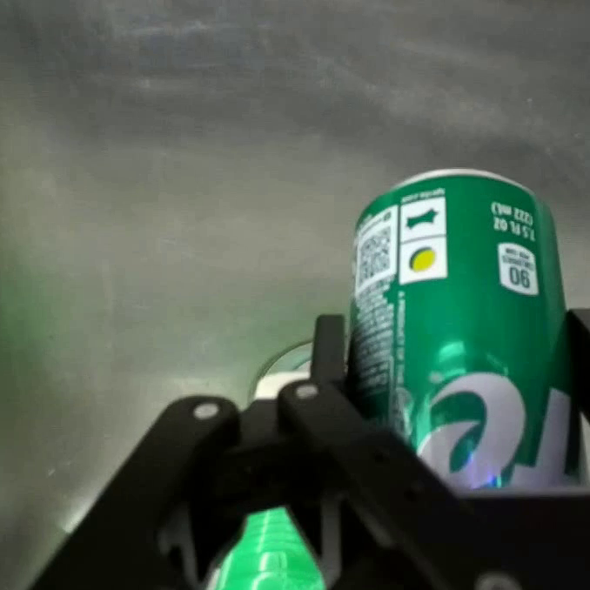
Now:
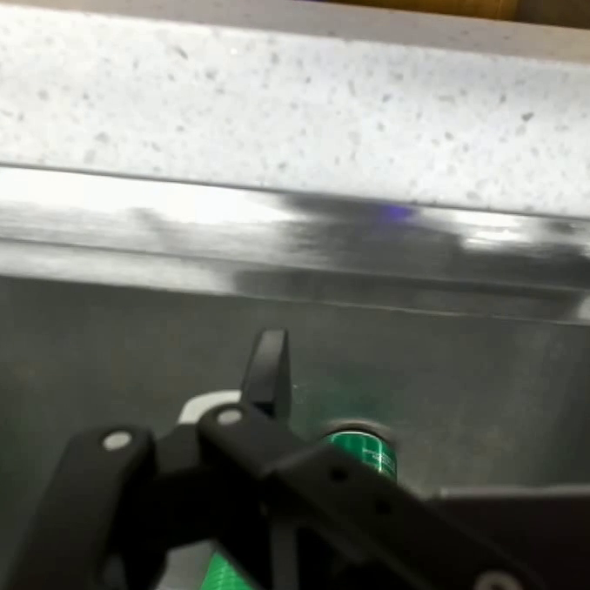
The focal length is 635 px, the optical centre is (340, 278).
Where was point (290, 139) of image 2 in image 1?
out of view
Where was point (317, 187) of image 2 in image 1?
out of view
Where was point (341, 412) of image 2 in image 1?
hidden
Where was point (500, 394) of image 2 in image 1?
out of view
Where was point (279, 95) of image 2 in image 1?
out of view
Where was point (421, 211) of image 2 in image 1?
out of view
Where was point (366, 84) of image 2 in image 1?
out of view
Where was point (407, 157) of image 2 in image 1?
out of view
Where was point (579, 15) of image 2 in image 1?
out of view
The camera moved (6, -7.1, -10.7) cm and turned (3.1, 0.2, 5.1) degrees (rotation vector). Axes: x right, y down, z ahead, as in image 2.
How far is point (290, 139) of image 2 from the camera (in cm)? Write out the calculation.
Same point in image 1: out of view, so can't triangulate
Depth: about 16.1 cm
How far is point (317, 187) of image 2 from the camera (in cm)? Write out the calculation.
Same point in image 1: out of view, so can't triangulate
Depth: about 16.8 cm
